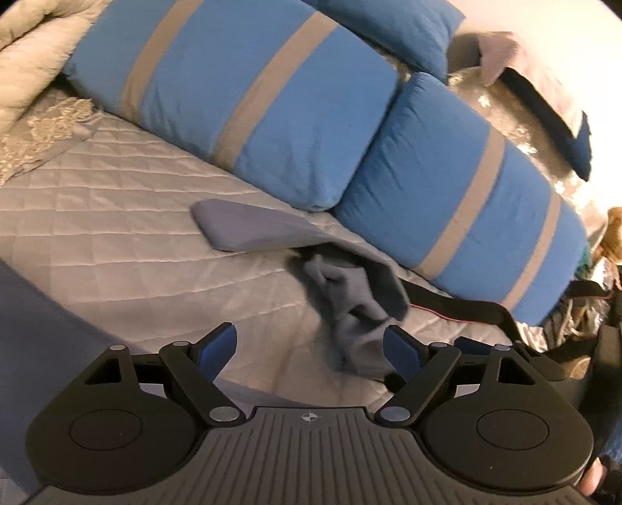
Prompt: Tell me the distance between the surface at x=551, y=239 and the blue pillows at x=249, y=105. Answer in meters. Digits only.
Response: 0.641

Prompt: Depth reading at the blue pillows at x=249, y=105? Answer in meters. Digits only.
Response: 0.380

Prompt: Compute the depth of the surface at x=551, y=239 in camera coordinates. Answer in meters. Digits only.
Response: 0.452

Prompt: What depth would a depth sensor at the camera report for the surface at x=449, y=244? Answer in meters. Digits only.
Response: 0.462

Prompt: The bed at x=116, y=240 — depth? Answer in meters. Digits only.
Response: 0.245

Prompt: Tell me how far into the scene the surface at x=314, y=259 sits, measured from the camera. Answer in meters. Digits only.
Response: 0.302

